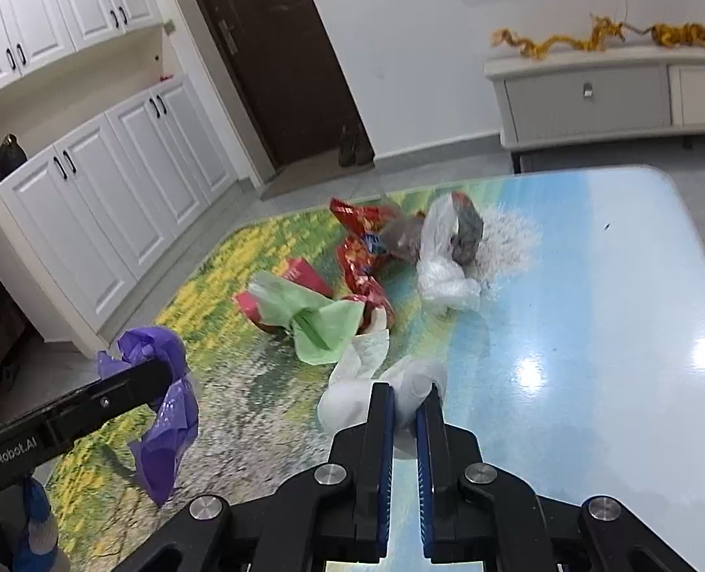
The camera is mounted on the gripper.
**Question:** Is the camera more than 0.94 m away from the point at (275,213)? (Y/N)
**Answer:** Y.

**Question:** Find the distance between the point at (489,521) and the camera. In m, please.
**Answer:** 0.064 m.

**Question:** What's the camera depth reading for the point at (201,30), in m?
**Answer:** 2.027 m.

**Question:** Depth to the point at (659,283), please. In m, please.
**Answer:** 0.207 m.

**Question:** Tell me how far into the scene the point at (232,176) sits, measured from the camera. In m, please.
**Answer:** 2.523 m.

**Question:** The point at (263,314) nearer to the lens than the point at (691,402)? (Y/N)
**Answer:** N.

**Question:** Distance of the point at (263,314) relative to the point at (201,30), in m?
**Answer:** 2.556 m.

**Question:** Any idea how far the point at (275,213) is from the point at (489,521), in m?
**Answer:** 2.028 m.

